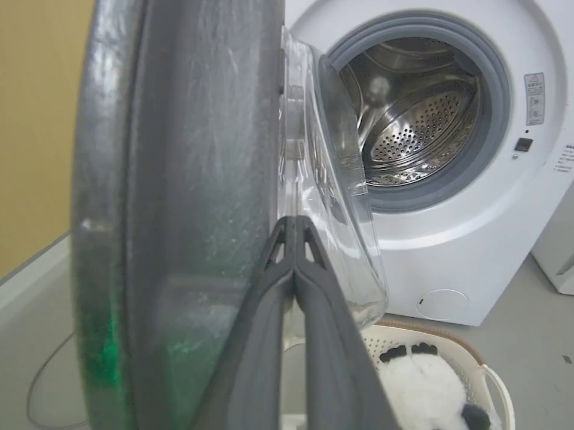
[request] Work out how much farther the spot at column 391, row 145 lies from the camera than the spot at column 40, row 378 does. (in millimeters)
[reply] 233 millimetres
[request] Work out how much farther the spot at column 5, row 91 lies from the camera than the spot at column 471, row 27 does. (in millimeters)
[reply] 271 millimetres
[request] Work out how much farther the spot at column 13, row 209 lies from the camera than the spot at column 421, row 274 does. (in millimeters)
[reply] 108 millimetres
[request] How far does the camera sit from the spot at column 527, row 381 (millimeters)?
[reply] 604 millimetres
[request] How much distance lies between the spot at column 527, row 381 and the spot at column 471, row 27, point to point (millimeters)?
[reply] 723 millimetres
